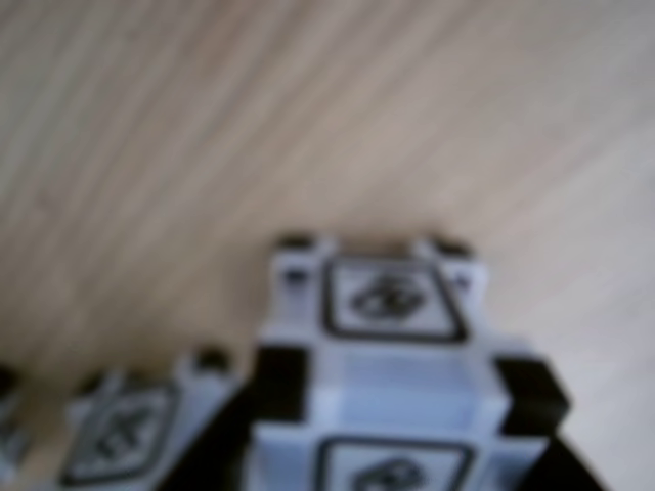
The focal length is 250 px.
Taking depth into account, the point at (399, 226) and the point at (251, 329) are 7.6 cm apart.
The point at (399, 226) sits 9.2 cm from the camera.
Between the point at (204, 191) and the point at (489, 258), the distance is 10.8 cm.
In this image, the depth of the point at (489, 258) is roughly 9.7 cm.
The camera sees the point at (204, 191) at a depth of 8.6 cm.
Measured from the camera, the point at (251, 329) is 11.1 cm away.
